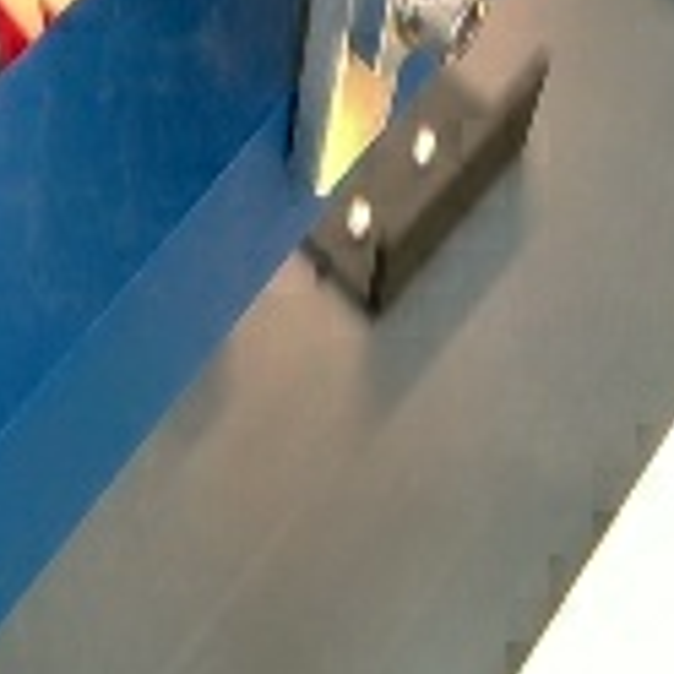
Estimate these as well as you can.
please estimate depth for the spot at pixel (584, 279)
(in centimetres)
About 43.6 cm.
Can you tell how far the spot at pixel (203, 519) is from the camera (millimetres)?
It's 367 mm away.
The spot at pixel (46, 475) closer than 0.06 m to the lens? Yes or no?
No
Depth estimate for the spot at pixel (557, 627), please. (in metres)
It's about 0.311 m away.
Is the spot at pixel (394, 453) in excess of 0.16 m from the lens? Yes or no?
Yes
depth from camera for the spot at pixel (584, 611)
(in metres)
It's about 0.314 m away.
